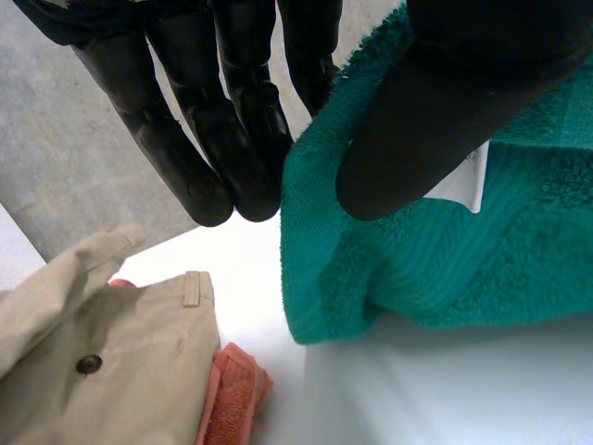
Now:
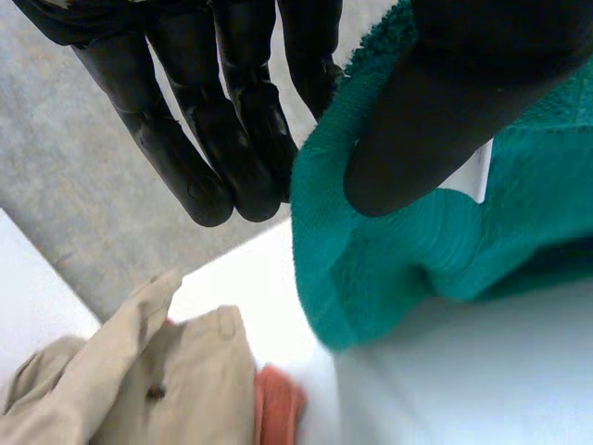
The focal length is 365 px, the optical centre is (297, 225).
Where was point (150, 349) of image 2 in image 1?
[94, 314]
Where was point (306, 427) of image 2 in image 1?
[268, 423]
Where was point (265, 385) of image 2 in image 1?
[224, 367]
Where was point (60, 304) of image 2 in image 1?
[14, 257]
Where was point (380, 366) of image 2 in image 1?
[368, 356]
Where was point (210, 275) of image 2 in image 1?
[188, 243]
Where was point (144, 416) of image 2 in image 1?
[65, 391]
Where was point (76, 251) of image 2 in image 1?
[40, 202]
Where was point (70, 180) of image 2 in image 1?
[38, 119]
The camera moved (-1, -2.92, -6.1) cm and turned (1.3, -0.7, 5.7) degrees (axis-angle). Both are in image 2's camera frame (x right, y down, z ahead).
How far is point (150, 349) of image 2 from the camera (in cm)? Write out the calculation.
In image 1: (94, 314)
Lens distortion: small
With the camera's turn undone = (94, 314) rotated by (-1.3, 0.7, -5.7) degrees = (109, 342)
Parallax in x = 109 - 150 = -41 px
Pixels from centre = 109 - 297 = -188 px
Depth = (focal length · move right - pixels from centre · move ahead) / parallax = (365 · (-1) - (-188) · (-6.1)) / (-41) = (-365 - 1146.8) / (-41) = -1511.8 / (-41) = 36.9 cm
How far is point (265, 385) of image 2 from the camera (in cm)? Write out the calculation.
In image 1: (224, 367)
Lens distortion: small
With the camera's turn undone = (224, 367) rotated by (-1.3, 0.7, -5.7) degrees = (243, 383)
Parallax in x = 243 - 265 = -22 px
Pixels from centre = 243 - 297 = -54 px
Depth = (focal length · move right - pixels from centre · move ahead) / parallax = (365 · (-1) - (-54) · (-6.1)) / (-22) = (-365 - 329.4) / (-22) = -694.4 / (-22) = 31.6 cm
